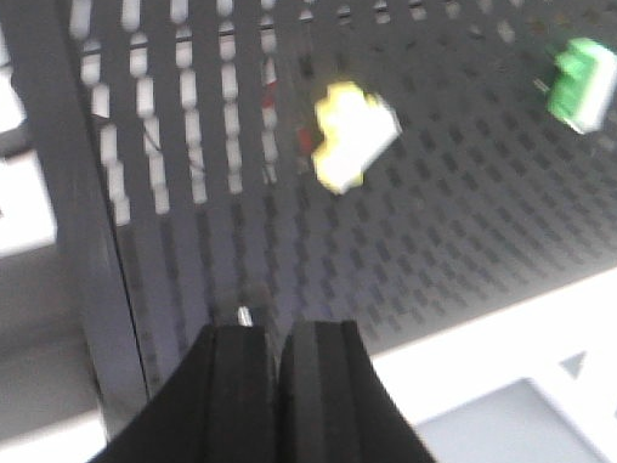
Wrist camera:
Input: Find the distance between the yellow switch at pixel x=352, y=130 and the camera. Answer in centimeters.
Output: 24.8 cm
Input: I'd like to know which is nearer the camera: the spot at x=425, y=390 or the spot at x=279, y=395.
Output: The spot at x=279, y=395
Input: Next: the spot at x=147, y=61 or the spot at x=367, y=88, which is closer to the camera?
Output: The spot at x=147, y=61
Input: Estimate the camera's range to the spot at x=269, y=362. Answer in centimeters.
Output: 9.8 cm
